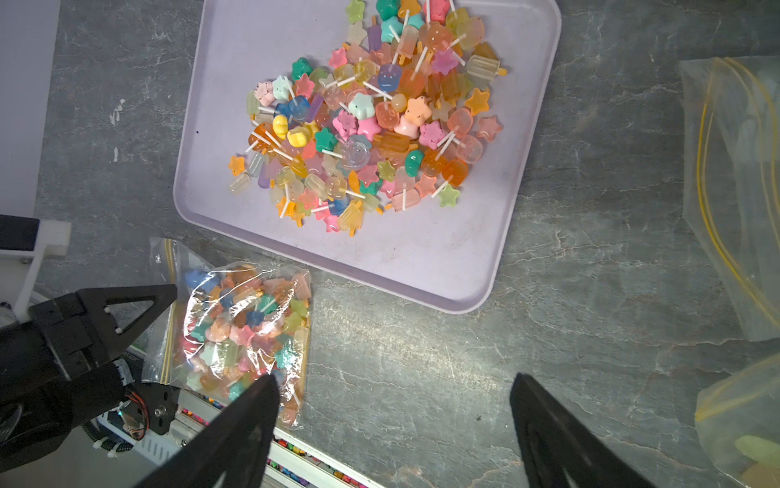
What's the forward offset of the lilac tray near x=426, y=255 from the fingertips along the tool axis?
A. 170 mm B. 89 mm
A. 170 mm
how much left or right till im lined up with the ziploc bag near x=231, y=334
A. left 189 mm B. right 189 mm
A. left 189 mm
Would moving the gripper 400 mm in its pointing direction leave it still before the ziploc bag near x=231, y=334?
A. Yes B. No
B. No
Determine the left-right offset of the lilac tray near x=426, y=255 from the fingertips.
A. right 33 mm B. left 33 mm
A. right 33 mm
